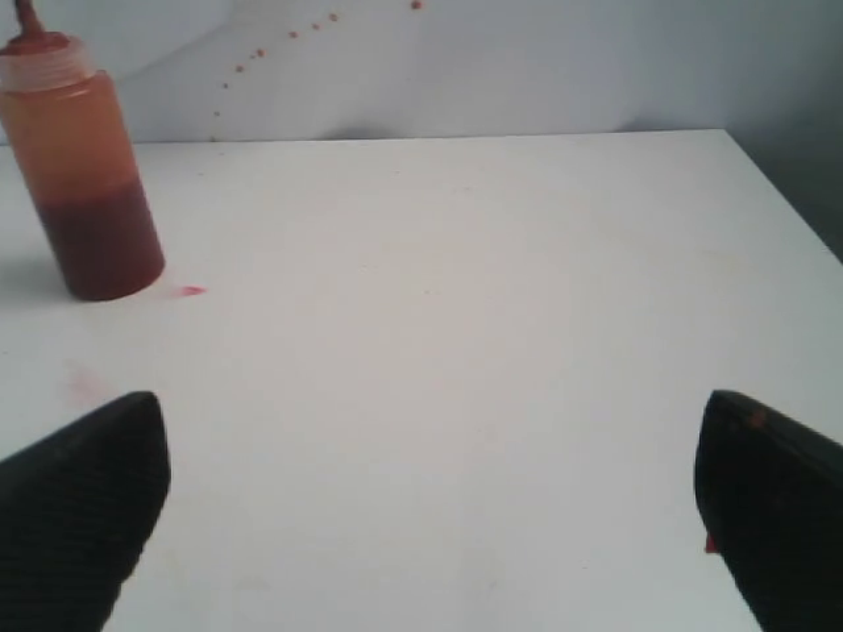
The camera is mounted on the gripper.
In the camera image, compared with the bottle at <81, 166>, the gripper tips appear lower.
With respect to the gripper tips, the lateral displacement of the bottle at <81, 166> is 21.5 cm to the left.
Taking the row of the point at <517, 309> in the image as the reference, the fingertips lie below it.
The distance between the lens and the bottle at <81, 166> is 41.9 cm.
